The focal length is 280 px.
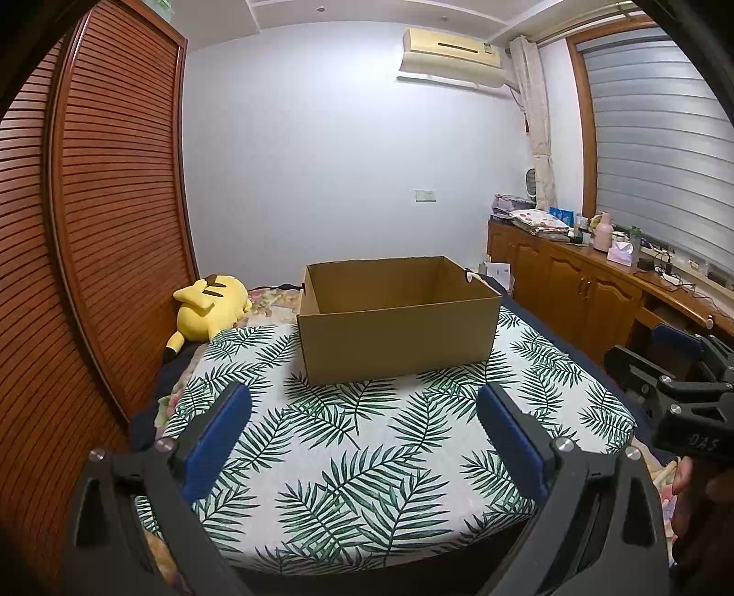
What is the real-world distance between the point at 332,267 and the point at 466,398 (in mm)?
368

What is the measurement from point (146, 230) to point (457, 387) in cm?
105.6

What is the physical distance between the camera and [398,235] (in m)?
2.222

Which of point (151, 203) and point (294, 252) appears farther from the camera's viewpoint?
point (294, 252)

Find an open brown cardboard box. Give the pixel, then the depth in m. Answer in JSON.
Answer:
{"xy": [399, 339], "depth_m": 0.403}

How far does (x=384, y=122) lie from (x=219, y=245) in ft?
5.283

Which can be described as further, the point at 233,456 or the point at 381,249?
the point at 381,249

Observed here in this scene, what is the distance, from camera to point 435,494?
0.242 m

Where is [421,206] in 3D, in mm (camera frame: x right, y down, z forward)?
(452, -793, 2141)

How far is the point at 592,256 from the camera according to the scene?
1.200 meters

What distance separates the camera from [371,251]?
2.250 meters

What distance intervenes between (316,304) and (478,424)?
0.387 metres

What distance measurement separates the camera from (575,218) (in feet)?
5.167

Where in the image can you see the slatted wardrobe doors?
(115, 206)

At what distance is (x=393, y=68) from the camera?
63.82 inches

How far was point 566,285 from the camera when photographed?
1405 mm

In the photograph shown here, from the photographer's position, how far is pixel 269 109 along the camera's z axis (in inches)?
64.72

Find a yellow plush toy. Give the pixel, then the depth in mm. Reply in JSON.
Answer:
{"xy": [209, 307], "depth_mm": 945}

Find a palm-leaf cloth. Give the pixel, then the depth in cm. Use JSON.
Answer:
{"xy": [367, 463], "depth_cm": 28.9}

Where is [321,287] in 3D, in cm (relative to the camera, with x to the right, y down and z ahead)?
(-9.4, -3.8, 59.6)

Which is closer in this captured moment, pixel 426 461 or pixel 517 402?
pixel 426 461
